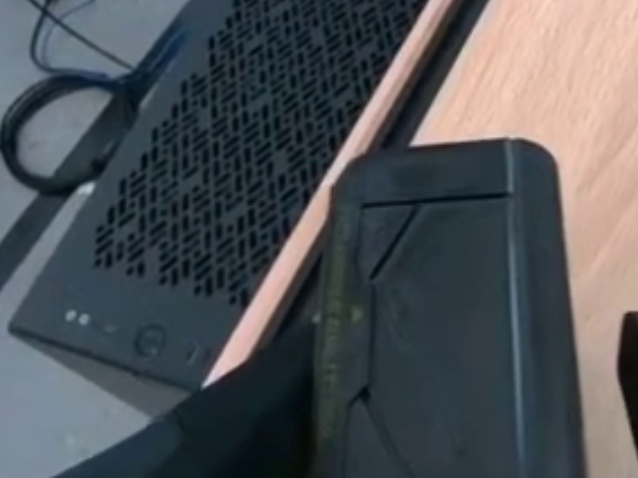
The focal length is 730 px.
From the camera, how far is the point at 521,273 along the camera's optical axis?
0.086m

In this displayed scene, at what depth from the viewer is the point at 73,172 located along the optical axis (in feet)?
4.800

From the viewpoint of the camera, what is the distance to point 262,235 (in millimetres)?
556

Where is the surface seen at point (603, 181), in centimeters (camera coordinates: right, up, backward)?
(7.3, 1.5, -17.9)

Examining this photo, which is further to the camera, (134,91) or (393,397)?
(134,91)

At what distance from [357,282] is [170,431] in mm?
31

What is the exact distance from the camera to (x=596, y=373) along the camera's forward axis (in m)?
0.156

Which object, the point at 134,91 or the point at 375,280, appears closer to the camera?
the point at 375,280

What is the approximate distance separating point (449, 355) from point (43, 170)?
1.511 metres

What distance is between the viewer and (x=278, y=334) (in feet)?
1.151

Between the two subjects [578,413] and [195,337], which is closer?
[578,413]

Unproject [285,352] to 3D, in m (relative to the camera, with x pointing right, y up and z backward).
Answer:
(-0.004, -0.014, -0.092)

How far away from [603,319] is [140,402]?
0.488 metres

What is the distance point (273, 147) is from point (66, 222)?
925 mm

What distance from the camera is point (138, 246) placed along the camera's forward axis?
584 mm

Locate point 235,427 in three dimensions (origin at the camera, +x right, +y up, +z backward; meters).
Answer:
(-0.008, -0.018, -0.072)

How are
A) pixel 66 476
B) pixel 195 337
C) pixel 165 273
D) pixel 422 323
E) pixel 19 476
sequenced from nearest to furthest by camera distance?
pixel 66 476 < pixel 422 323 < pixel 195 337 < pixel 165 273 < pixel 19 476

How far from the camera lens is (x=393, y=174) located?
3.89 inches

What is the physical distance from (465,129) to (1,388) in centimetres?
124.8

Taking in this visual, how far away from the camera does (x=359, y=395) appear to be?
86 mm

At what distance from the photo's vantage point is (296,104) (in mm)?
613

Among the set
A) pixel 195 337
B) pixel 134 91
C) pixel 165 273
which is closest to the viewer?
pixel 195 337
